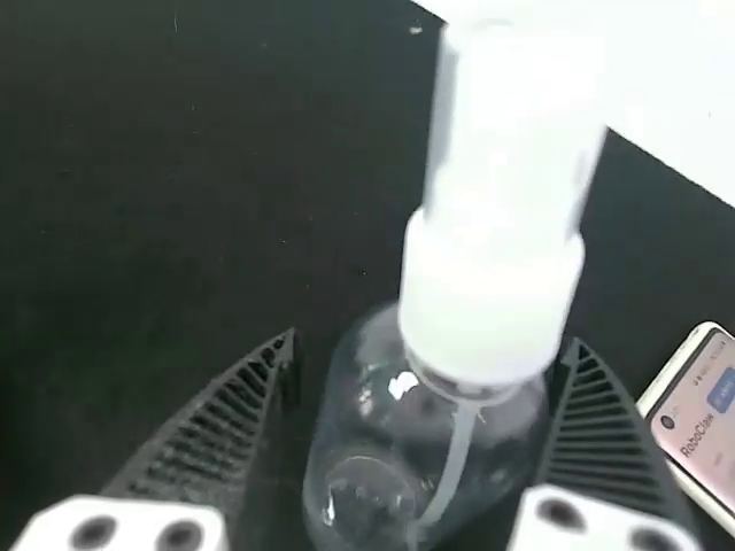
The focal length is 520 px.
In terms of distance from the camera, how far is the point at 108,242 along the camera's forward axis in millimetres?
199

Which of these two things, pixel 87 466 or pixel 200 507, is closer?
pixel 200 507

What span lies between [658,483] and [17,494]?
158 mm

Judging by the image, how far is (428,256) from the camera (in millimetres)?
73

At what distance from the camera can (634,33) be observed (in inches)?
11.72

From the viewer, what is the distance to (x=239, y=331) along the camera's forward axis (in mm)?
184

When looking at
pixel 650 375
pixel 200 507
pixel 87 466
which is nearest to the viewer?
pixel 200 507

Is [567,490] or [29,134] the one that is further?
[29,134]

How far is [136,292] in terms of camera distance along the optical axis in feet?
0.62

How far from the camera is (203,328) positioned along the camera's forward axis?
183mm

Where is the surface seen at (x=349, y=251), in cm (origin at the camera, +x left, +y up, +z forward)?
(0.5, 0.7, 21.4)

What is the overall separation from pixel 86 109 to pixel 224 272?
115mm

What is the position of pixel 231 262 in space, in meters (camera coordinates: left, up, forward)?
(0.050, 0.003, 0.202)

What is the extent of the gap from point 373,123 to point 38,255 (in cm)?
16.3

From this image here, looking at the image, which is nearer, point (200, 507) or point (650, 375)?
point (200, 507)

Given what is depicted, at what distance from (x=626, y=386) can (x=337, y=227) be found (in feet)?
0.42

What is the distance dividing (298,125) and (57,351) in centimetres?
14.8

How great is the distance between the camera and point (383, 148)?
0.26 metres

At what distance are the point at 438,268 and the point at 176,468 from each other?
0.06m

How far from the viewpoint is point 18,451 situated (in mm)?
151

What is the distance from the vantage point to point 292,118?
26.1 centimetres

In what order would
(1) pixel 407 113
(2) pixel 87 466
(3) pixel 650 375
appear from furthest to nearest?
1. (1) pixel 407 113
2. (3) pixel 650 375
3. (2) pixel 87 466

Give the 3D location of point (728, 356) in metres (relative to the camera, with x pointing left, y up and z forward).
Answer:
(-0.140, -0.033, 0.199)
